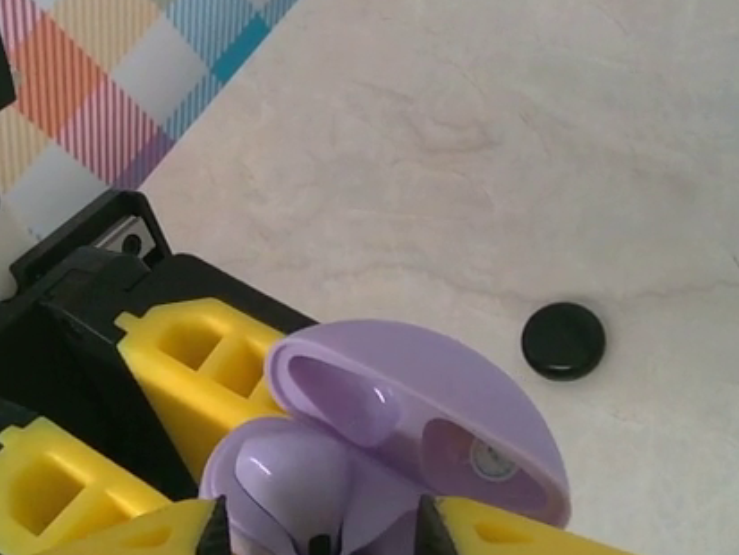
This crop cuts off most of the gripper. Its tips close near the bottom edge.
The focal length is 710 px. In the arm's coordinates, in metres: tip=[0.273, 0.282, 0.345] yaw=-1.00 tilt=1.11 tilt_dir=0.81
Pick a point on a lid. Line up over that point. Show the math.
Lid: pixel (399, 391)
Spot straight below the gripper: (329, 538)
Gap right in the picture ≈ 0.012 m
Gap up in the picture ≈ 0.017 m
Picture right, in the arm's axes = (cos(yaw), sin(yaw)) = (cos(-1.00), sin(-1.00)) = (0.540, -0.841)
Picture up, in the arm's axes = (-sin(yaw), cos(yaw)) = (0.841, 0.540)
Move = gap right × picture right + gap up × picture up = 0.012 × (0.540, -0.841) + 0.017 × (0.841, 0.540) = (0.021, -0.001) m
Goal = tip + move = (0.273, 0.282) + (0.021, -0.001) = (0.294, 0.281) m
Length of the move = √(0.021² + (-0.001)²) = 0.021 m
Lined up before the move (within 0.02 m)? 0.021 ≥ 0.02, so no
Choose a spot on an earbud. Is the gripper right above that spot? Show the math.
Earbud: pixel (296, 473)
Spot straight below the gripper: (329, 538)
Gap right in the picture ≈ -0.004 m
Gap up in the picture ≈ 0.009 m
Picture right, in the arm's axes = (cos(yaw), sin(yaw)) = (cos(-1.00), sin(-1.00)) = (0.540, -0.841)
Picture up, in the arm's axes = (-sin(yaw), cos(yaw)) = (0.841, 0.540)
Move = gap right × picture right + gap up × picture up = -0.004 × (0.540, -0.841) + 0.009 × (0.841, 0.540) = (0.005, 0.008) m
Goal = tip + move = (0.273, 0.282) + (0.005, 0.008) = (0.278, 0.290) m
Length of the move = √(0.005² + 0.008²) = 0.009 m
Lined up (within 0.02 m)? 0.009 < 0.02, so yes
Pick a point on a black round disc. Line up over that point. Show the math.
Black round disc: pixel (562, 337)
Spot straight below the gripper: (329, 538)
Gap right in the picture ≈ 0.013 m
Gap up in the picture ≈ 0.179 m
Picture right, in the arm's axes = (cos(yaw), sin(yaw)) = (cos(-1.00), sin(-1.00)) = (0.540, -0.841)
Picture up, in the arm's axes = (-sin(yaw), cos(yaw)) = (0.841, 0.540)
Move = gap right × picture right + gap up × picture up = 0.013 × (0.540, -0.841) + 0.179 × (0.841, 0.540) = (0.158, 0.086) m
Goal = tip + move = (0.273, 0.282) + (0.158, 0.086) = (0.431, 0.368) m
Length of the move = √(0.158² + 0.086²) = 0.180 m
Lined up before the move (within 0.02 m)? 0.180 ≥ 0.02, so no
